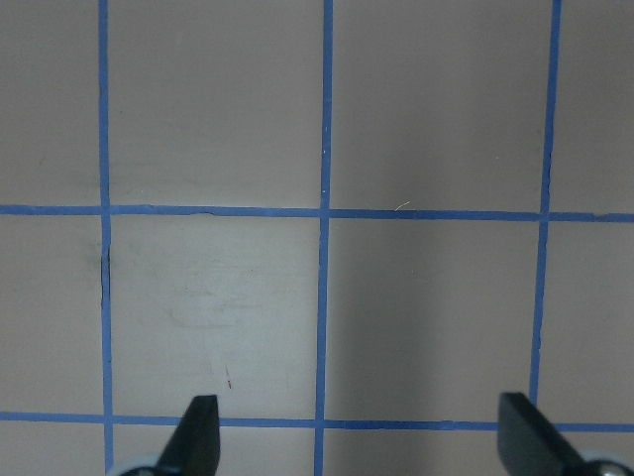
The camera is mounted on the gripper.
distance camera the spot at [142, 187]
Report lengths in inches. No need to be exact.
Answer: About 20 inches from the camera.
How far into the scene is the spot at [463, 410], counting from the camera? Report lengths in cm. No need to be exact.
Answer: I'd estimate 52 centimetres.
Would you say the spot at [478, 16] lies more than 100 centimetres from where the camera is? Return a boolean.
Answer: false
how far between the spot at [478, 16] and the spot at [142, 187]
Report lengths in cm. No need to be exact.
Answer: Around 41 centimetres.
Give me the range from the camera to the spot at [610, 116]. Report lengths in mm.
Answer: Depth: 494 millimetres.
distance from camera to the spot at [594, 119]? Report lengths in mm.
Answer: Estimated at 495 millimetres.
